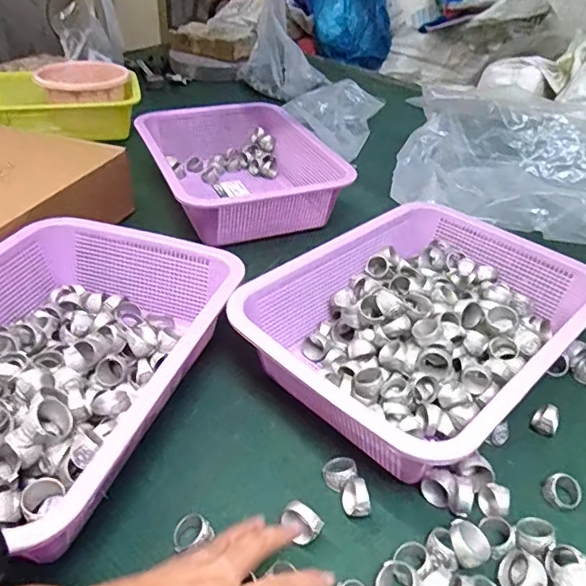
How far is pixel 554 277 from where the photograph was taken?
519mm

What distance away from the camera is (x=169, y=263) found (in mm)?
516

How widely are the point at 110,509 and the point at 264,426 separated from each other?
5.21 inches

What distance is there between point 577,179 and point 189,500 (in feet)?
2.418

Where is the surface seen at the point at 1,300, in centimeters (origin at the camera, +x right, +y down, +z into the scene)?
(-26.4, 0.7, 48.2)

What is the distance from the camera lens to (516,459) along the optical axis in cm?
42.6

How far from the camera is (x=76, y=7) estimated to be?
3.342 ft

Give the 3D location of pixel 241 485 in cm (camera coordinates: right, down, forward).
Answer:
(-3.8, 14.1, 39.3)

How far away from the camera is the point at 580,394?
1.573 ft

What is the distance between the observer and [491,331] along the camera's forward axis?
485mm

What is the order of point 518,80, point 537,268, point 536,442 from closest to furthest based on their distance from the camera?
point 536,442, point 537,268, point 518,80

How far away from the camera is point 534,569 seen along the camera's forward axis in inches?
12.87

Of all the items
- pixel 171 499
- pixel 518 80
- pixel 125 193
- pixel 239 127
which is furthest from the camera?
pixel 518 80

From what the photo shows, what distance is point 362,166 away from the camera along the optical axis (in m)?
0.856

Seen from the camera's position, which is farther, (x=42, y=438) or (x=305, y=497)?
(x=305, y=497)

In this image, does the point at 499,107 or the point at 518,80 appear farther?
the point at 518,80

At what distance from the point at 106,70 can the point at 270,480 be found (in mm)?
785

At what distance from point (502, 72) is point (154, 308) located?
5.023 ft

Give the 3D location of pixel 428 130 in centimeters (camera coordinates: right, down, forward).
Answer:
(21.7, -25.9, 85.0)

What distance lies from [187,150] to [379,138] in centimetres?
34.7

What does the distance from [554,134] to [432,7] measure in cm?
112.8

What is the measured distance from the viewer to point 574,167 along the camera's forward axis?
2.691 ft

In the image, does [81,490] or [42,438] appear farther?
[42,438]
